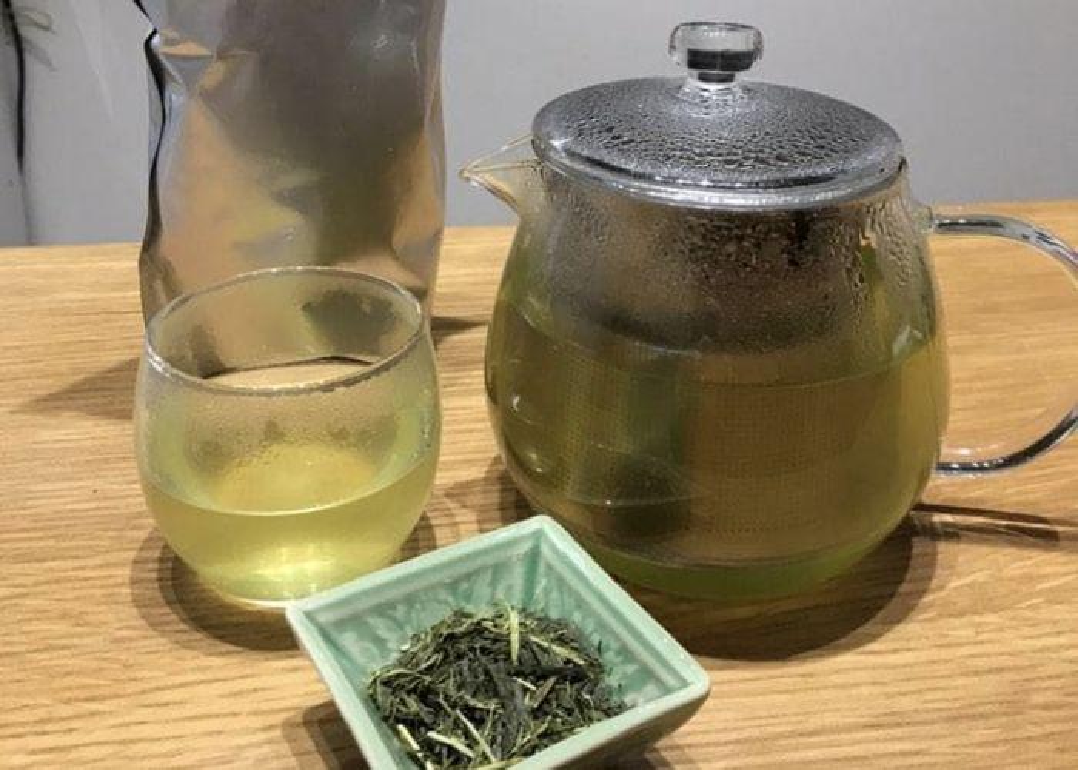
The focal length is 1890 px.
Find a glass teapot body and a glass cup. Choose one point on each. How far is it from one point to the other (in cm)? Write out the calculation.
Glass teapot body: pixel (718, 379), depth ≈ 44.8 cm
Glass cup: pixel (287, 428), depth ≈ 46.3 cm
Difference in the image plane ≈ 10.5 cm
Depth difference = 46.3 − 44.8 = 1.5 cm
Total distance = √(difference in the image plane² + depth difference²) = √(10.5² + 1.5²) = 10.6 cm
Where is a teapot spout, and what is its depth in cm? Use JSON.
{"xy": [507, 173], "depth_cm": 49.1}
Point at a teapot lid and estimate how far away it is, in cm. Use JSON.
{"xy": [718, 133], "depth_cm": 45.6}
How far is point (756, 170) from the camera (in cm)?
44.2
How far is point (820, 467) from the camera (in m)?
0.452
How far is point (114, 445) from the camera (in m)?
0.543
